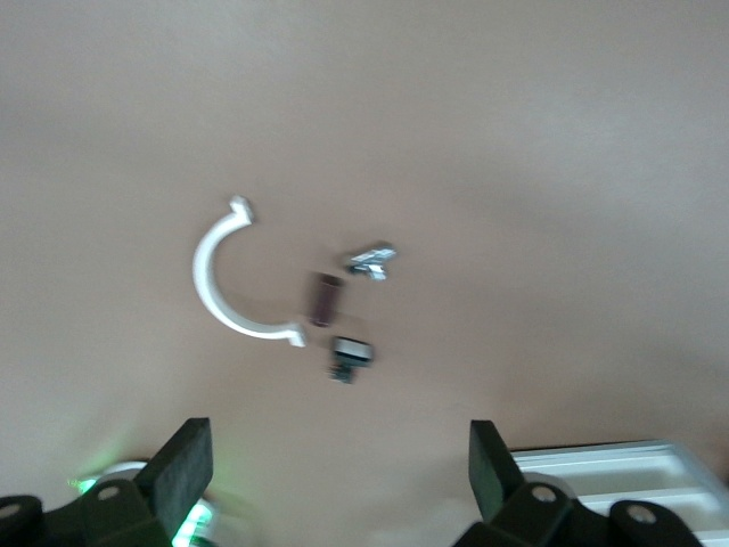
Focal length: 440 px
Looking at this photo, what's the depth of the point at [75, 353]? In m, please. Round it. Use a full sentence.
The point at [75, 353] sits 0.59 m from the camera.

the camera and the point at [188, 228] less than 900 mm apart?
Yep

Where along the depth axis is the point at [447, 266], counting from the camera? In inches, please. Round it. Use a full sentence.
In camera coordinates, the point at [447, 266] has a depth of 22 in.

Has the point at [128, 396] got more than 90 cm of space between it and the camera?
Nope

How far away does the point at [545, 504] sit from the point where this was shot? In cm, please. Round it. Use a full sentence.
From where the picture was taken, the point at [545, 504] is about 10 cm away.

